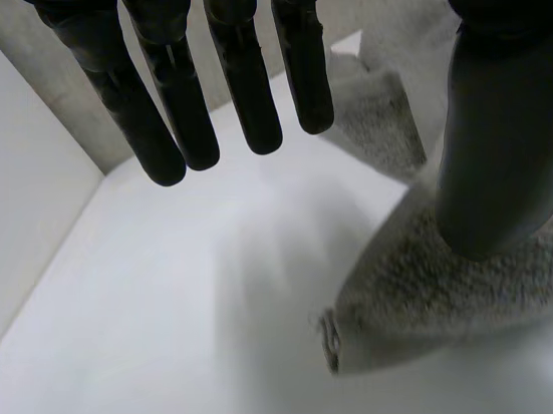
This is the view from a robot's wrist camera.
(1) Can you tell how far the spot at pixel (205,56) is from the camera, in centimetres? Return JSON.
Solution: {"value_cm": 63.3}
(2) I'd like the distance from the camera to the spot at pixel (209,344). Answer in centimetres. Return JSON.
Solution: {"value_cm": 22.6}
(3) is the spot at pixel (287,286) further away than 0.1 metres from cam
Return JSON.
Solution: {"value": true}
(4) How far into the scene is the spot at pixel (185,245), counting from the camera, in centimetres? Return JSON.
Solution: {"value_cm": 33.3}
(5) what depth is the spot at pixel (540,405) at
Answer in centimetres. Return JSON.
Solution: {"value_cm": 12.6}
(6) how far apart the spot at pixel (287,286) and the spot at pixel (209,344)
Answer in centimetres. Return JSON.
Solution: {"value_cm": 5.6}
